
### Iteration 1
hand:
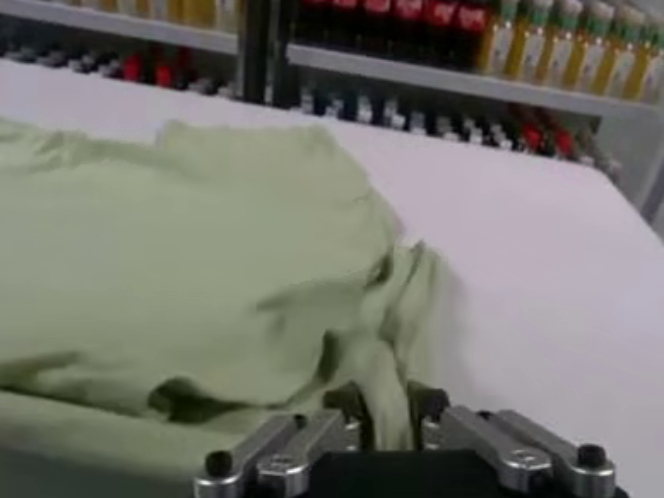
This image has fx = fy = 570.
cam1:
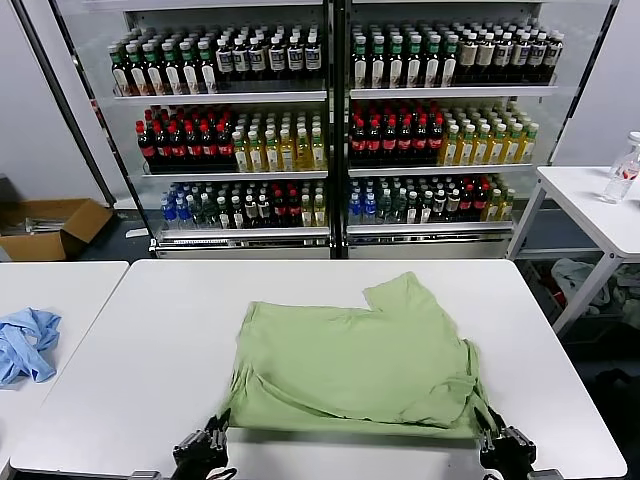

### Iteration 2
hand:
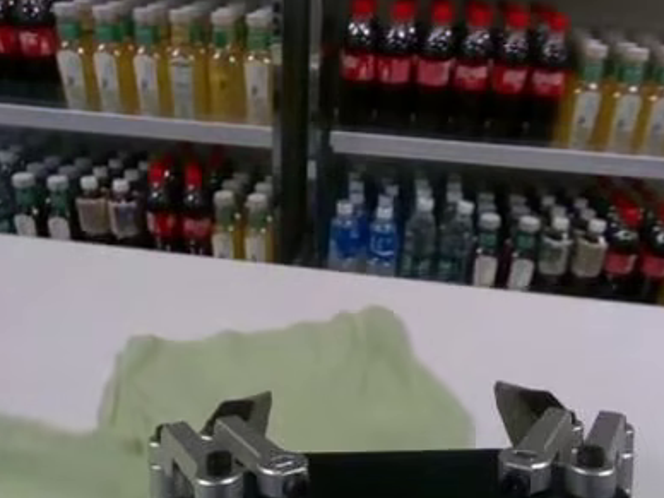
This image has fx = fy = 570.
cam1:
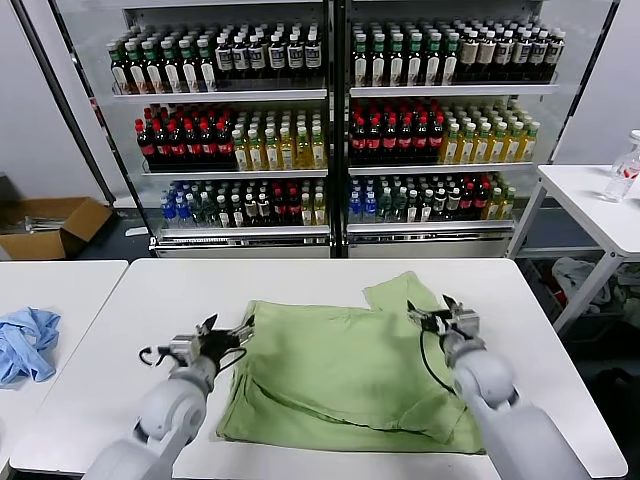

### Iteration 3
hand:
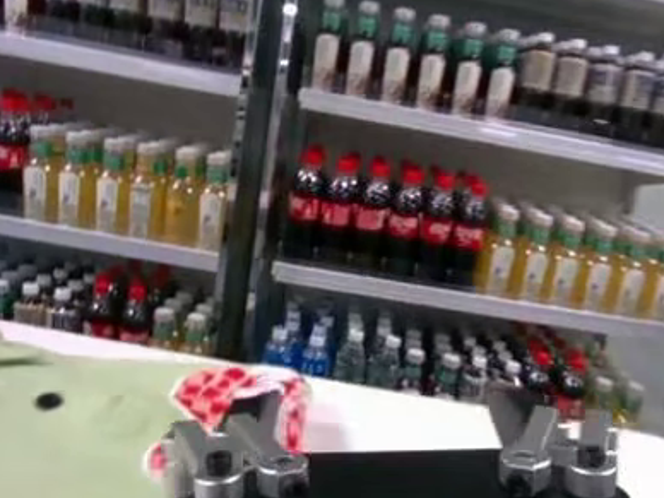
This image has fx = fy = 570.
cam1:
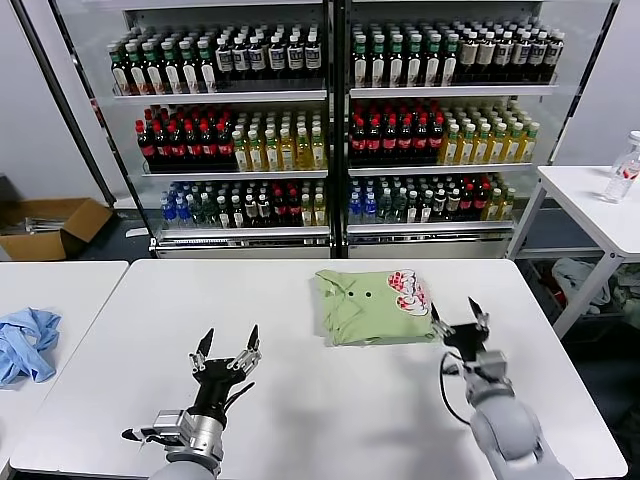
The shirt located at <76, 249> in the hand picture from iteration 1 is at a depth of thirty-six centimetres.
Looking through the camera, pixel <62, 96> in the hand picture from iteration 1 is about sixty centimetres away.
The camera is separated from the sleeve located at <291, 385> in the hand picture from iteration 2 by thirty-one centimetres.
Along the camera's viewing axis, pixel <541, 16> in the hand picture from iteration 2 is one hundred seven centimetres out.
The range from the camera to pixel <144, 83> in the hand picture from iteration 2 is one hundred fifteen centimetres.
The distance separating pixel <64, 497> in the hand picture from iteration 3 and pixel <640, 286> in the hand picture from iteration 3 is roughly one hundred twenty-one centimetres.
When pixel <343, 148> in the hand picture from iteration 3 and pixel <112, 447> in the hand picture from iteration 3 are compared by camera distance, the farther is pixel <343, 148> in the hand picture from iteration 3.
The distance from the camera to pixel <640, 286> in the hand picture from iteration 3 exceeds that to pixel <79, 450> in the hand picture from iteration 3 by eighty-seven centimetres.
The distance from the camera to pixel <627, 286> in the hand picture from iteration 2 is one hundred fifteen centimetres.
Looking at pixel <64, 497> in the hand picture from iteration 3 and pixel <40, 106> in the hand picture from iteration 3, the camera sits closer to pixel <64, 497> in the hand picture from iteration 3.
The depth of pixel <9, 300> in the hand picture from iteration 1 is thirty-one centimetres.
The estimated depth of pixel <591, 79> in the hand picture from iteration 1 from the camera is one hundred thirty-two centimetres.
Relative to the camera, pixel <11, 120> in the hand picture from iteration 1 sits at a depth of fifty centimetres.
